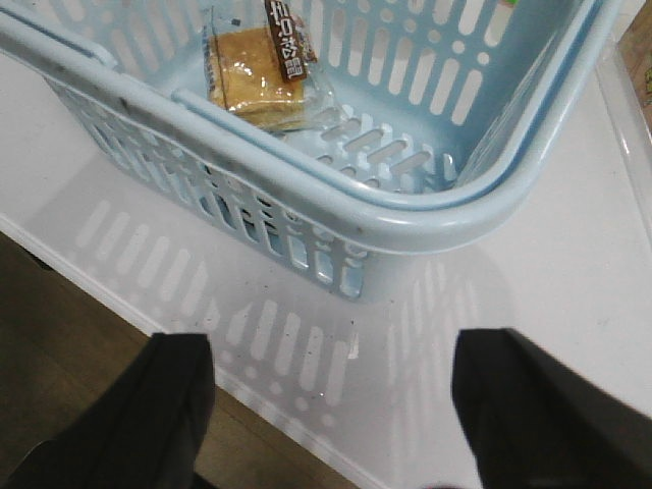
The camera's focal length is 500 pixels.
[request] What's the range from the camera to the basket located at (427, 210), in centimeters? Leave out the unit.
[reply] 18.3
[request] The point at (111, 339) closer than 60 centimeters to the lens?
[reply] no
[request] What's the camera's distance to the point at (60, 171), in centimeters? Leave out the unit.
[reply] 40.1
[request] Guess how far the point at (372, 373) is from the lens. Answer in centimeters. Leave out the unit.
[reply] 33.8
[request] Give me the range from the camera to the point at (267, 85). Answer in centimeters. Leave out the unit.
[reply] 38.6
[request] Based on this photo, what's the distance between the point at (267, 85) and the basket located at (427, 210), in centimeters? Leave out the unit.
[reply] 24.3
